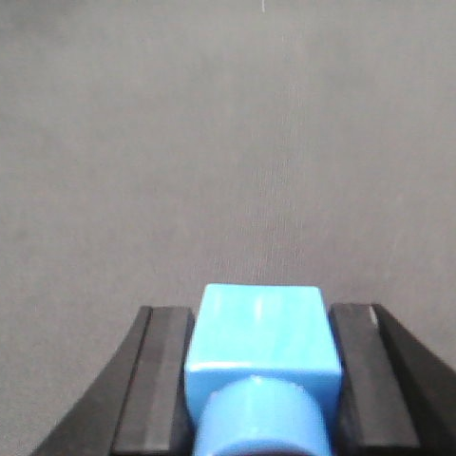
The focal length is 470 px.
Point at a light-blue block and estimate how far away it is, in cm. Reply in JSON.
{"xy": [264, 332], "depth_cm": 10.0}
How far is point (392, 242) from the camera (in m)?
0.391
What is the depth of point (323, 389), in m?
0.093
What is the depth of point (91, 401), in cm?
8.2
